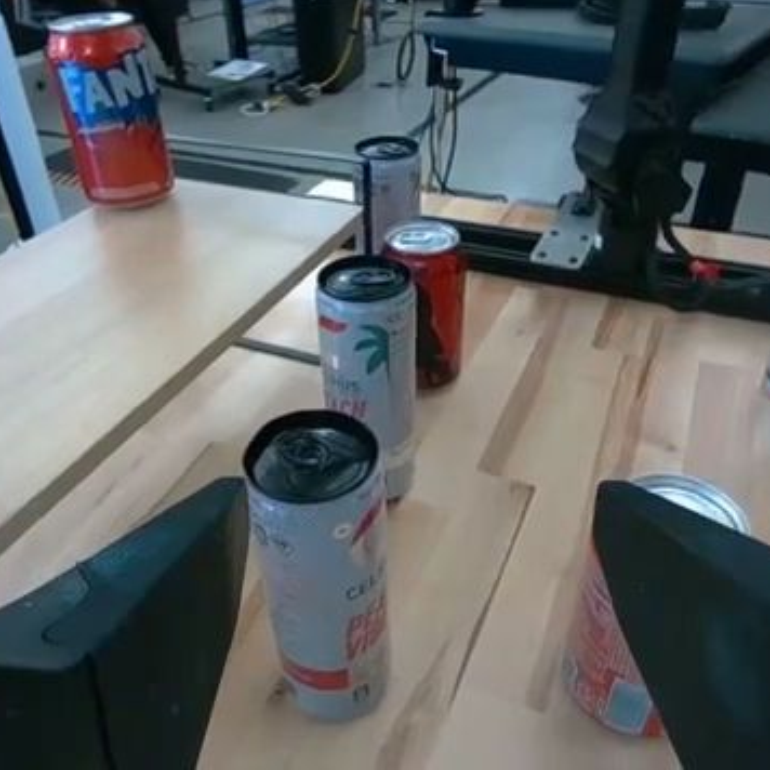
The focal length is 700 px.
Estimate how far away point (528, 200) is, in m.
2.903
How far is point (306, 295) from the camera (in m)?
0.698
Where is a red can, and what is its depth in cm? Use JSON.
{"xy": [104, 76], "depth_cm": 45.3}
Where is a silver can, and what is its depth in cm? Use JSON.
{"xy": [364, 301], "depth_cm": 37.7}
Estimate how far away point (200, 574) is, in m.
0.082
